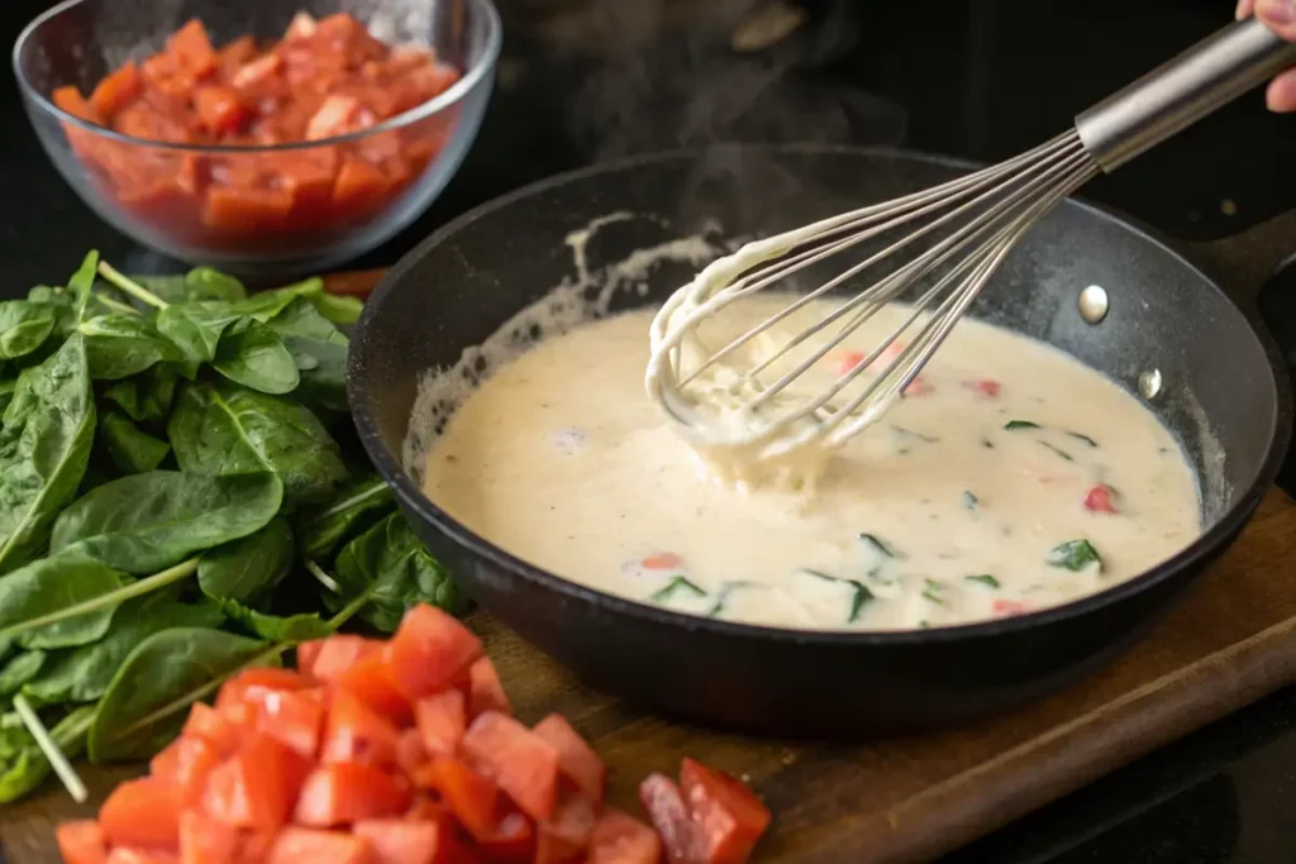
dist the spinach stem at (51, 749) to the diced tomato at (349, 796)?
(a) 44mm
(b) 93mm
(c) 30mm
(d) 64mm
b
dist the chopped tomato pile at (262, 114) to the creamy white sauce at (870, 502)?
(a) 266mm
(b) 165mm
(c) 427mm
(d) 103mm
a
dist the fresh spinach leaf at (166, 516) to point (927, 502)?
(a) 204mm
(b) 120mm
a
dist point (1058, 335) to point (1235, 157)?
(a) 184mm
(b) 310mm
a
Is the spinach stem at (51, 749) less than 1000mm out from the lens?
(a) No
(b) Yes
b
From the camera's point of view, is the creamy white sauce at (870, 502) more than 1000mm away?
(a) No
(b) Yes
a
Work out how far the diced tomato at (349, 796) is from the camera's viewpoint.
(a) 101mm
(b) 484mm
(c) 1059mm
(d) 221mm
b
